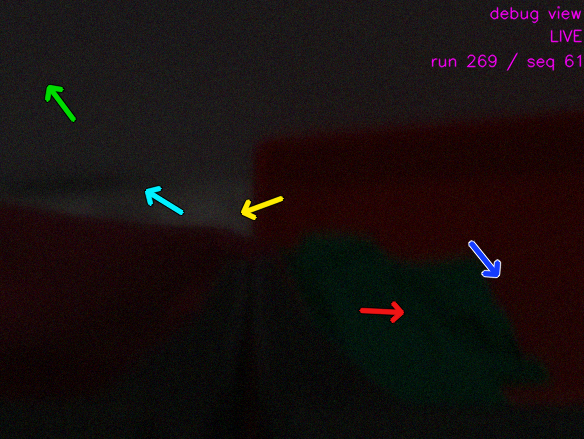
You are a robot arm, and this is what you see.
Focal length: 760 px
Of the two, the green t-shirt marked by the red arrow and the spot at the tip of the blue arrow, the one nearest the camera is the green t-shirt marked by the red arrow.
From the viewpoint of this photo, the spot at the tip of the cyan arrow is 85.1 centimetres away.
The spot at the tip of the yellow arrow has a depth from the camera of 81.7 centimetres.
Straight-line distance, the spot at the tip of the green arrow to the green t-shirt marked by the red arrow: 41.4 centimetres.
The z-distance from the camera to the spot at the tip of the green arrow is 74.7 centimetres.
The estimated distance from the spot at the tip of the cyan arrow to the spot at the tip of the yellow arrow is 11.9 centimetres.
